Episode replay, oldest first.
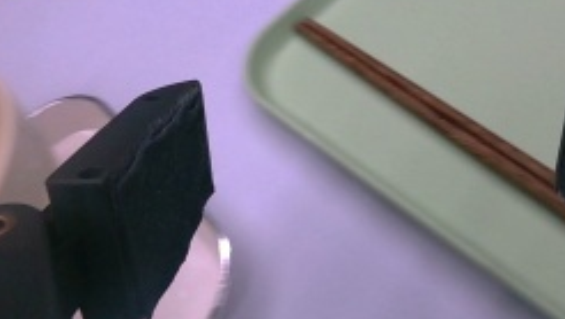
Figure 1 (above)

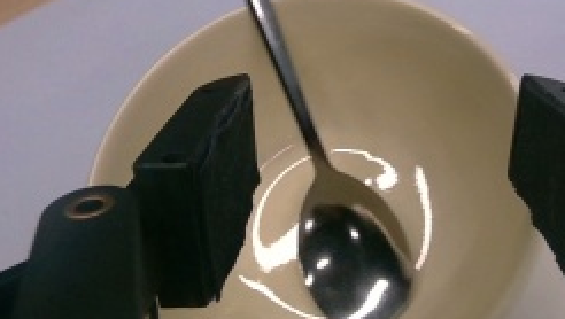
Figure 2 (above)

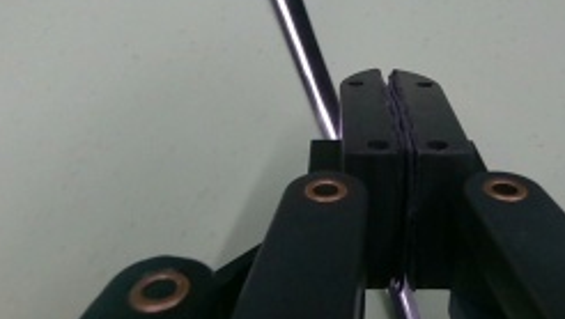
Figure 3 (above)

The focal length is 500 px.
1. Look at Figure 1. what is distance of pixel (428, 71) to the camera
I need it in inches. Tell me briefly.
I'd say 8.4in.
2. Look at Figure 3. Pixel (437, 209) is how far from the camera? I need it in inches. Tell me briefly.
I'd say 3.2in.
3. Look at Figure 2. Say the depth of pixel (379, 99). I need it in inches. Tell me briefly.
Approximately 7.0in.
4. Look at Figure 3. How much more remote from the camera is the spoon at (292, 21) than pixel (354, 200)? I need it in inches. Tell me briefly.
That's about 3.0in.
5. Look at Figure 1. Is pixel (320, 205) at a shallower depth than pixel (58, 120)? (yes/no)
yes
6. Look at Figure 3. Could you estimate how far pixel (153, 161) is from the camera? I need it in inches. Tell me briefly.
Roughly 5.1in.
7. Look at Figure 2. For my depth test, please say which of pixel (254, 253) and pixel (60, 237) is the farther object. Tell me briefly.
pixel (254, 253)
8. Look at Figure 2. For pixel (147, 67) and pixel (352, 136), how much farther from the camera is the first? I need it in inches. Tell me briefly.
Looks like 2.4in.
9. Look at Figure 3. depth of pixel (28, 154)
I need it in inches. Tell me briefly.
Approximately 5.1in.
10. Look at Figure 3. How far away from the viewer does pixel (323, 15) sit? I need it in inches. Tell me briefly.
6.0in.
